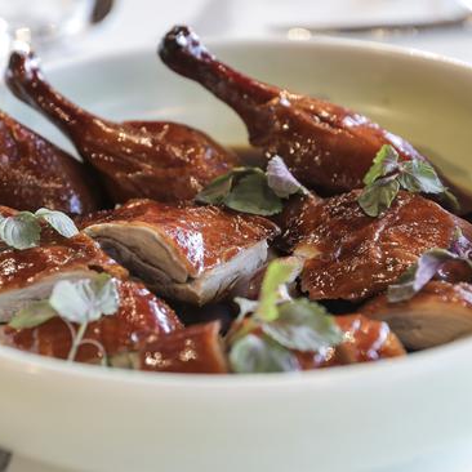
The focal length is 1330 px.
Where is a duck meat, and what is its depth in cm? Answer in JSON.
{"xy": [288, 119], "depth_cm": 54.9}
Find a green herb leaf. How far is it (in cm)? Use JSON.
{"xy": [303, 326], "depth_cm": 40.1}
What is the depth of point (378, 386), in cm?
37.4
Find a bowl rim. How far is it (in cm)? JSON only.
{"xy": [259, 381], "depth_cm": 37.1}
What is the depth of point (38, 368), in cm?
38.0
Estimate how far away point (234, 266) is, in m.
0.49
